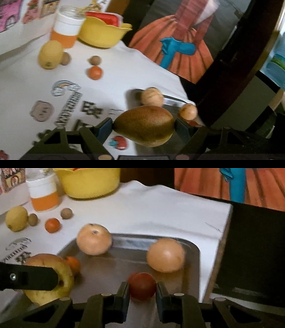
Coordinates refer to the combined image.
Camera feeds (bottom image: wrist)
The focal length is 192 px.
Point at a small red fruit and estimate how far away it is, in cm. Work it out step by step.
Location: (142, 286)
Edge pixels: (141, 272), (141, 301)
Size in pixels = 301 - 272 = 29 px
True size ≈ 2.2 cm
Distance = focal length × true size / size in pixels = 192 × 2.2 / 29 = 14.6 cm
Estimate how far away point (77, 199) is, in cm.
52.9
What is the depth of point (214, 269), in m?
0.25
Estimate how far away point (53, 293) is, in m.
0.15
